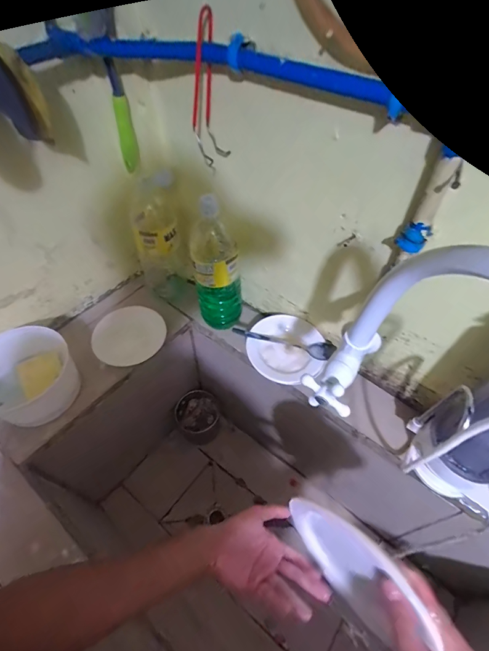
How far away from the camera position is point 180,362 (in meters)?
0.829

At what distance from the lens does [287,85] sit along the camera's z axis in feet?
1.314

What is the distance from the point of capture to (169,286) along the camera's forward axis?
0.814 m

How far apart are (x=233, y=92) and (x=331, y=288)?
1.072 ft

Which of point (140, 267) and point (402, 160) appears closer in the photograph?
point (402, 160)

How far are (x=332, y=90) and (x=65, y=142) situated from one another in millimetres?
418

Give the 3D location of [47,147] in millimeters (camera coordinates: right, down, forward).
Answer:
(-293, -265, 511)

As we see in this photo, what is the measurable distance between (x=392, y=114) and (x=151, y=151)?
1.479 feet

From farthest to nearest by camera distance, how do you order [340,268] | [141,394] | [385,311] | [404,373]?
[141,394], [404,373], [340,268], [385,311]

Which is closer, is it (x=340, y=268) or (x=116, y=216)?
(x=340, y=268)

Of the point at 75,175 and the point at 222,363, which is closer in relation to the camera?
the point at 75,175

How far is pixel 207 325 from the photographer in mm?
761

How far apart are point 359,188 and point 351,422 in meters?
0.398

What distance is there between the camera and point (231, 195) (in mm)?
592

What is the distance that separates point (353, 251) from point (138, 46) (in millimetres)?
420

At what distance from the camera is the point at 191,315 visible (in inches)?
30.34

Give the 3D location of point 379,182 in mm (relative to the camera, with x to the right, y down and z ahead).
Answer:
(165, -174, 418)

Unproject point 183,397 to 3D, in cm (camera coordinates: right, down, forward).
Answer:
(-16.6, 19.6, 94.6)

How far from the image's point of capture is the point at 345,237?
1.616ft

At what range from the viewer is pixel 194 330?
0.772m

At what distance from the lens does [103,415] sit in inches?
27.36

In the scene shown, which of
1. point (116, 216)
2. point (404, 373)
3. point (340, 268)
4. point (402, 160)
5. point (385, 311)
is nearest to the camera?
point (385, 311)

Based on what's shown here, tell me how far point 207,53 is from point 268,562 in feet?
2.178
